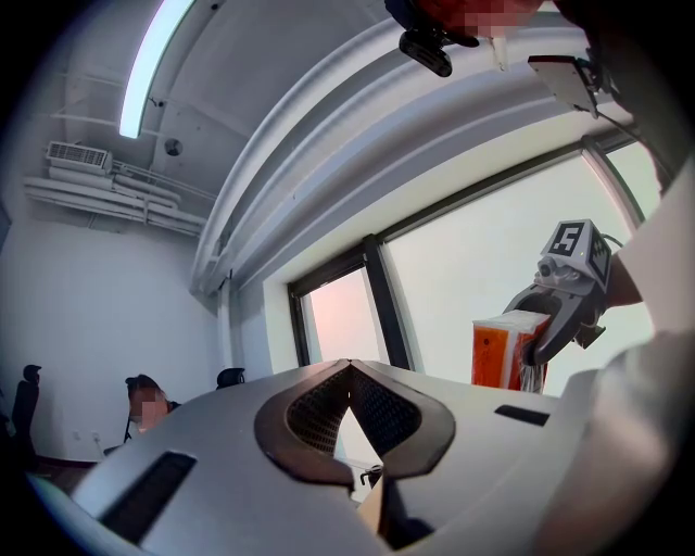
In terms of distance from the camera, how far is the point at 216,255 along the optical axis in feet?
5.709

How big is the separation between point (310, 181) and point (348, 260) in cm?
57.6

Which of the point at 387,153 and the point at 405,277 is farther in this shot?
the point at 405,277

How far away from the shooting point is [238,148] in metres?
1.358

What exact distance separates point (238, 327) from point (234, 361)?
0.410m

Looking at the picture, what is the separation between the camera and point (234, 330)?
1721mm

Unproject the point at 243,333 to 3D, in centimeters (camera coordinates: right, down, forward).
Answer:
(-112.8, 60.8, 159.9)

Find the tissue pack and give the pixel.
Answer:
[504, 351]

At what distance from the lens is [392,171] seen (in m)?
0.730

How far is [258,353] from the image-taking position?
1316mm

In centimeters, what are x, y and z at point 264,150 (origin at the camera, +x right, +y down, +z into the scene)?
(-35.2, -55.8, 56.0)

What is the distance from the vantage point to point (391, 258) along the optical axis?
1058 mm

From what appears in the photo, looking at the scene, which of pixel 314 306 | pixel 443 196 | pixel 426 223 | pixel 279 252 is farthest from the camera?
pixel 314 306

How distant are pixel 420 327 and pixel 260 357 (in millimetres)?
1344

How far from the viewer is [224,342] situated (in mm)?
1392

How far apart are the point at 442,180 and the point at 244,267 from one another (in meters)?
1.768

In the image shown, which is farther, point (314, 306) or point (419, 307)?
point (314, 306)

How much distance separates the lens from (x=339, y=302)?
49.49 inches
